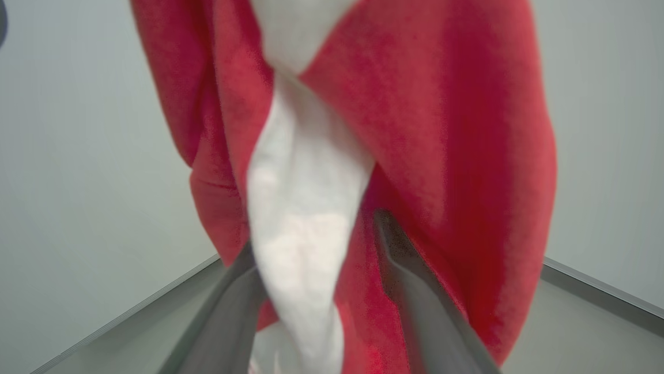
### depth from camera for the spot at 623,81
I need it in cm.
approx. 40.3 centimetres

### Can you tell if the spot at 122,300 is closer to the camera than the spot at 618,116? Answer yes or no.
no

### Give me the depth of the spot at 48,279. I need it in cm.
approx. 40.5 centimetres

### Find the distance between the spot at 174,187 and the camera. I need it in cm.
approx. 51.1 centimetres

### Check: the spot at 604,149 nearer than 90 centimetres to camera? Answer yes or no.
yes

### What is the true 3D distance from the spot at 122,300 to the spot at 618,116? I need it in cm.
approx. 89.4 centimetres

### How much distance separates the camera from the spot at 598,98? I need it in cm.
approx. 43.1 centimetres

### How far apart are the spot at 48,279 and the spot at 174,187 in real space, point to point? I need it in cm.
approx. 23.6 centimetres

